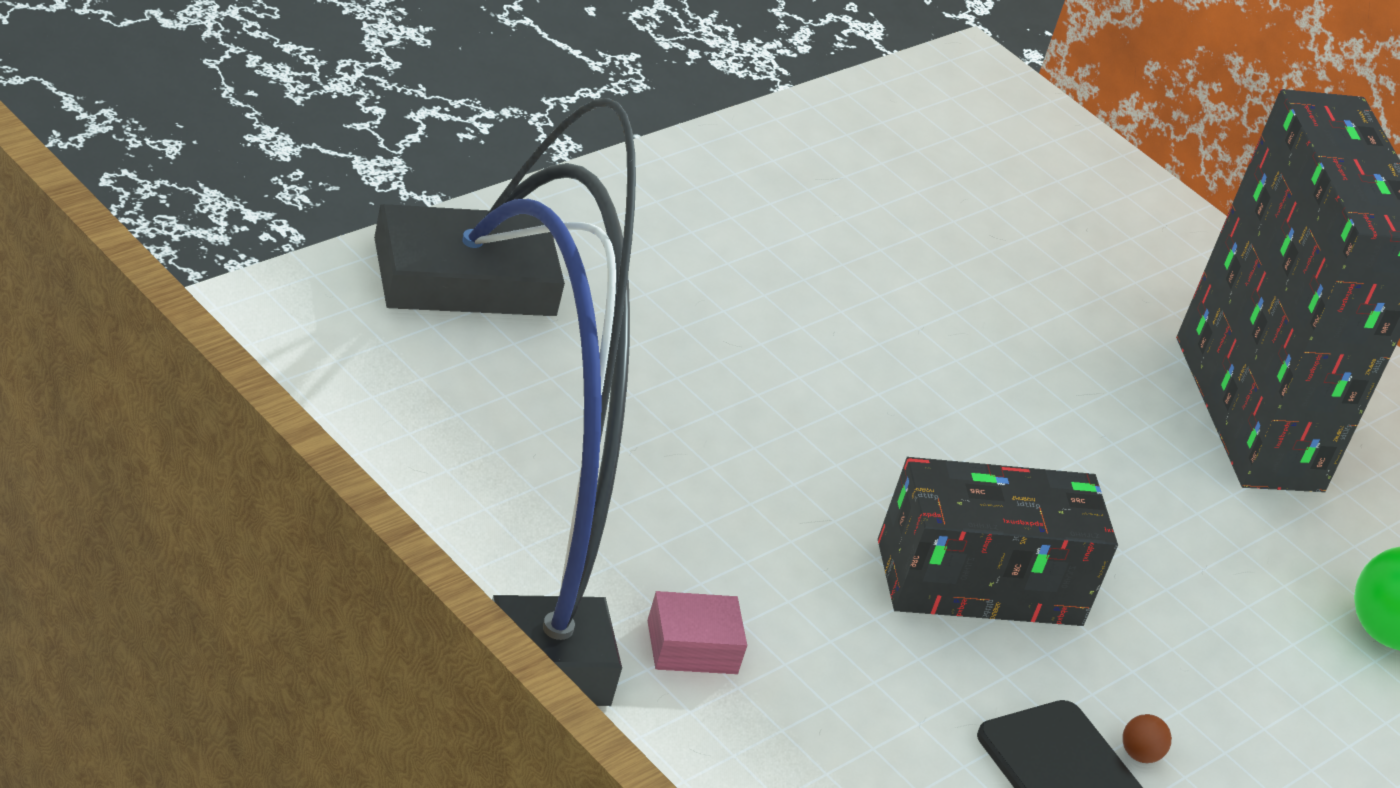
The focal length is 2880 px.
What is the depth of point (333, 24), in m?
3.25
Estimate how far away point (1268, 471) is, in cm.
193.0
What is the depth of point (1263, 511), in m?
1.92
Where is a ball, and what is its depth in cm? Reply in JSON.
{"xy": [1147, 738], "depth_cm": 169.5}
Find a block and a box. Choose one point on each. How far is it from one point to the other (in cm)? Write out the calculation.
Block: pixel (696, 632), depth: about 167.9 cm
Box: pixel (996, 542), depth: about 173.7 cm
Difference across the image: about 18.7 cm
Depth difference = 173.7 - 167.9 = 5.8 cm
Total distance = sqrt(difference across the image^2 + depth difference^2) = sqrt(18.7^2 + 5.8^2) = 19.6 cm
